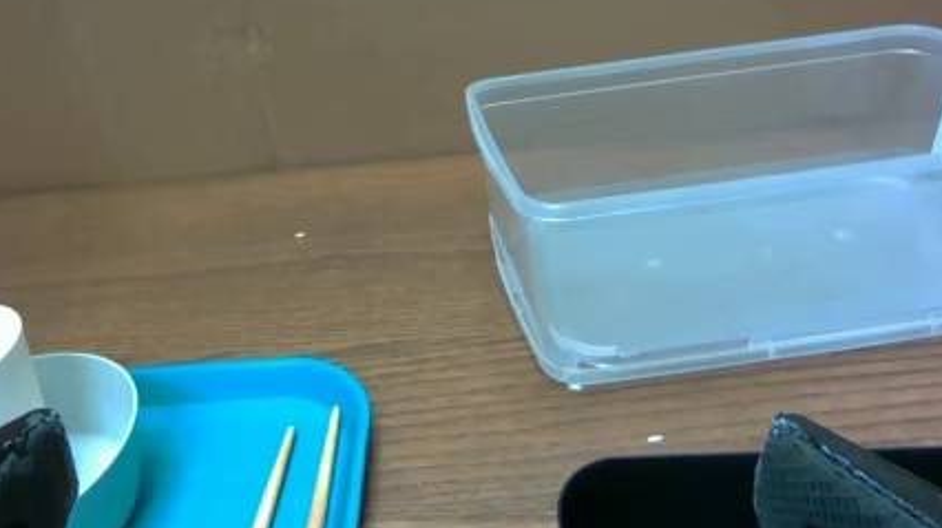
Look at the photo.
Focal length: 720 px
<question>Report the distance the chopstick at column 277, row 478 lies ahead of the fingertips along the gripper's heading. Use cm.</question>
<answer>16.4 centimetres.</answer>
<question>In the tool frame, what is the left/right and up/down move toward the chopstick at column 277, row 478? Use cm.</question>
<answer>Left by 6.1 centimetres, then down by 18.0 centimetres.</answer>
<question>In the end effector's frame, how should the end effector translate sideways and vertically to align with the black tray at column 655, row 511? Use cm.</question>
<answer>Right by 9.0 centimetres, then down by 14.8 centimetres.</answer>
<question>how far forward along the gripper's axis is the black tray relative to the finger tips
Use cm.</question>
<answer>11.9 centimetres.</answer>
